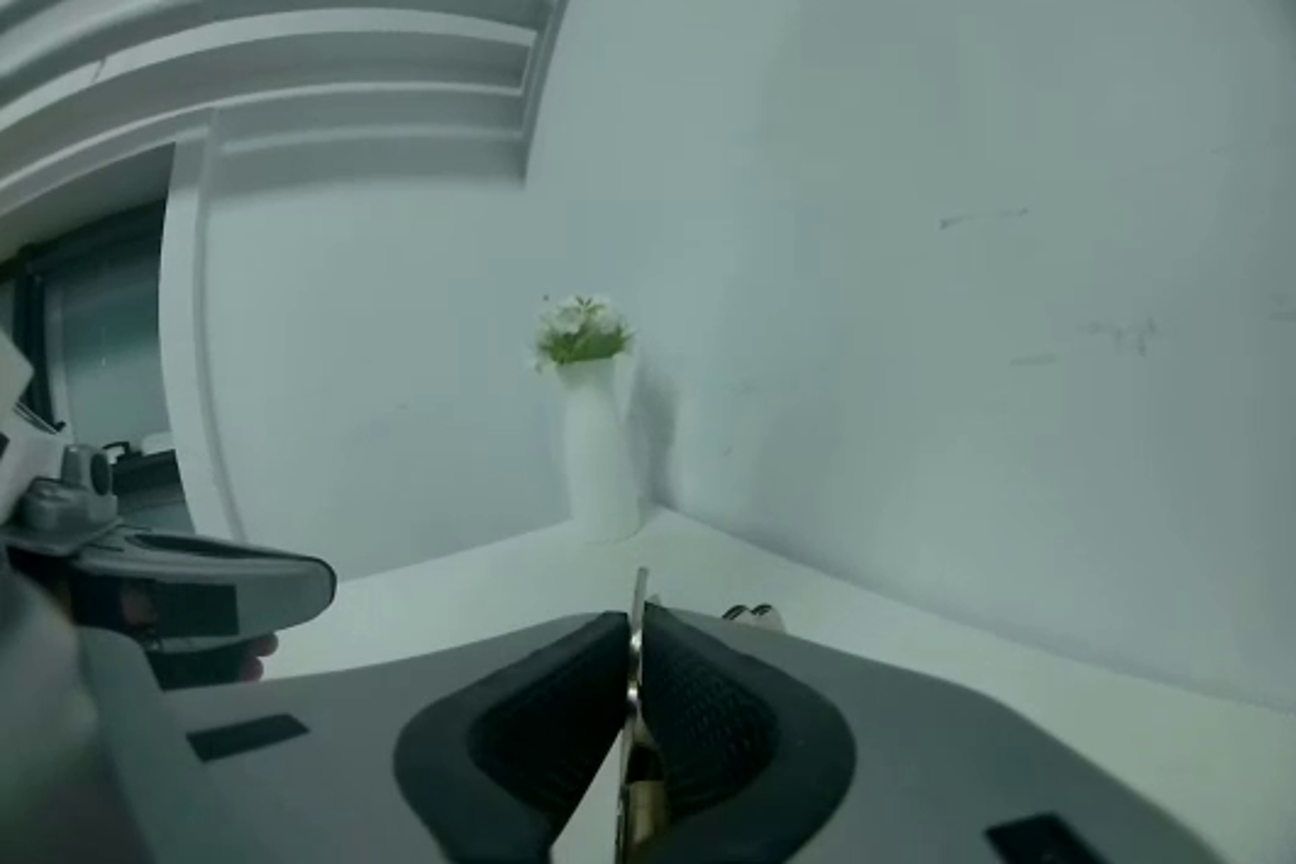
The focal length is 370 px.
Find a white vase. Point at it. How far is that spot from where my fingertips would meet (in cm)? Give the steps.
Where the fingertips would meet: at (624, 605), depth ≈ 10.7 cm
White vase: at (599, 467), depth ≈ 44.9 cm
Ahead = object depth - fingertip depth = 44.9 - 10.7 = 34.2 cm
Right of the fingertips ≈ -5.2 cm
Down from the fingertips ≈ -0.9 cm
Total distance = √(ahead² + right² + down²) = √(34.2² + (-5.2)² + (-0.9)²) = 34.6 cm
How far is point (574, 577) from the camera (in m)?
0.390
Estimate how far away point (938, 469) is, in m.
0.242
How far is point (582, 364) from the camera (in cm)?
42.0
